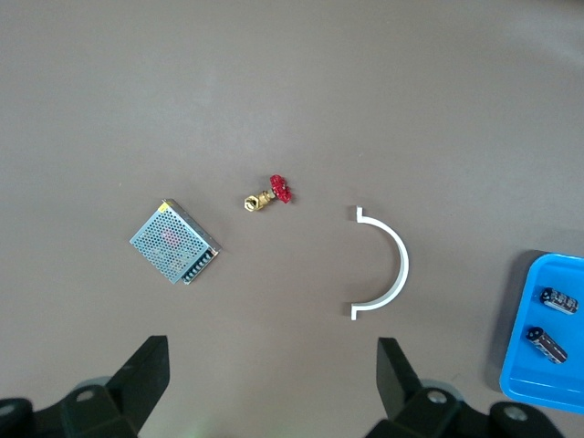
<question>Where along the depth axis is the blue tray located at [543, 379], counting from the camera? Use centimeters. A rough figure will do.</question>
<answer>63 cm</answer>
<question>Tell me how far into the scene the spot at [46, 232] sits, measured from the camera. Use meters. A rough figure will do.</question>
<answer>0.67 m</answer>
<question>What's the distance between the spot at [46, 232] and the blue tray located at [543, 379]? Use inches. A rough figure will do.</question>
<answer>38 in</answer>
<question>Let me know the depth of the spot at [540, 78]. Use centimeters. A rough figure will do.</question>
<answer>56 cm</answer>
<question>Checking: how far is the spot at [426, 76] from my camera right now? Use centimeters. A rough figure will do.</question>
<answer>58 cm</answer>
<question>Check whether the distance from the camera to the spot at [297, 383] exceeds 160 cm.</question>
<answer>no</answer>
